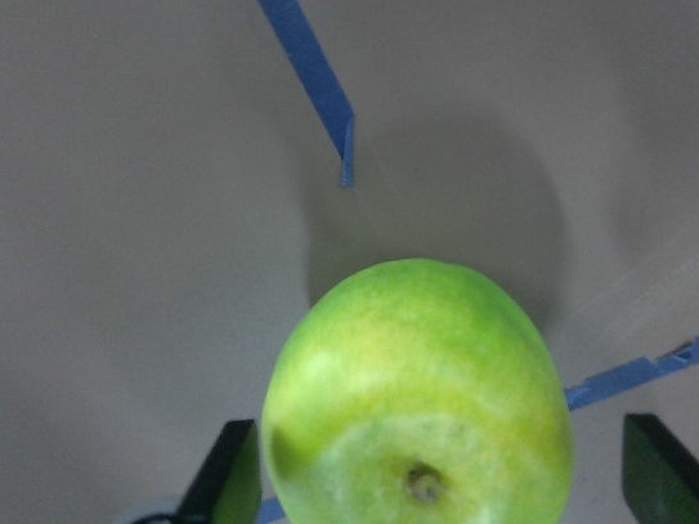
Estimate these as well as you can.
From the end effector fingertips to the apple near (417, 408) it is 0.032 meters.
